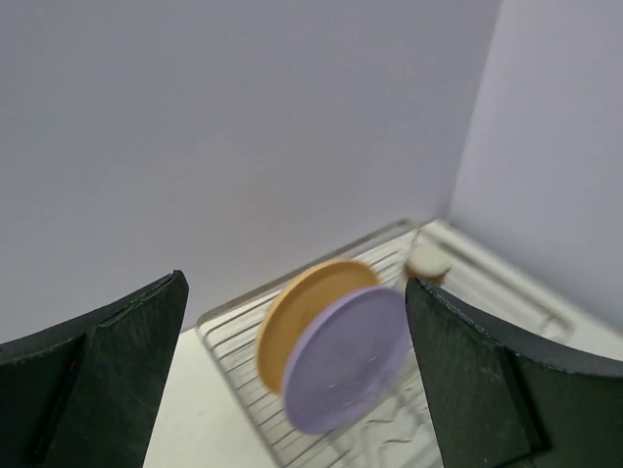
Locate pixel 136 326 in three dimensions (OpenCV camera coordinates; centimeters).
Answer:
(-4.9, 2.6, 10.7)

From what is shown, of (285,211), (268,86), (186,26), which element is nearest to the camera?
(186,26)

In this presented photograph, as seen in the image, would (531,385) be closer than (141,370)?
Yes

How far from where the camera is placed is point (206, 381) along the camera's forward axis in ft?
1.794

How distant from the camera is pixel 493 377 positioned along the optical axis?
7.9 centimetres

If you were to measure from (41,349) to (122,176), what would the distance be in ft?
1.340

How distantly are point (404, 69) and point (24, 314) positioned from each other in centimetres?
61.5

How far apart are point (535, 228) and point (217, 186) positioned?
0.591 metres

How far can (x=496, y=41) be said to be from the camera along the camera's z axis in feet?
2.190

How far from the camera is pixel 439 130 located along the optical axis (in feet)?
2.334

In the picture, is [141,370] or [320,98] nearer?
[141,370]

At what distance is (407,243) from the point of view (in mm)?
795

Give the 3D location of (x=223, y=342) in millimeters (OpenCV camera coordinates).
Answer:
(-137, 169, 595)

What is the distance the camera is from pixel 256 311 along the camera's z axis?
25.29 inches

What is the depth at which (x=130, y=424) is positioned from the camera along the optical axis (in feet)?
0.340

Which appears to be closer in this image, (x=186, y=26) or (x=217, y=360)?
(x=186, y=26)

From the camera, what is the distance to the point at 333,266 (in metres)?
0.454

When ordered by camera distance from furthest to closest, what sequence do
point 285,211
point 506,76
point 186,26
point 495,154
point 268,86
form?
point 495,154, point 506,76, point 285,211, point 268,86, point 186,26

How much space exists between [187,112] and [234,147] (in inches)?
3.02

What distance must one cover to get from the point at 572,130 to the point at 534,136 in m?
0.062

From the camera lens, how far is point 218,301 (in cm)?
62.2

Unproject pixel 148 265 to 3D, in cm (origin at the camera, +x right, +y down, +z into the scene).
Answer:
(-22.1, 4.2, 51.6)

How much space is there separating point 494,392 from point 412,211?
0.747 meters
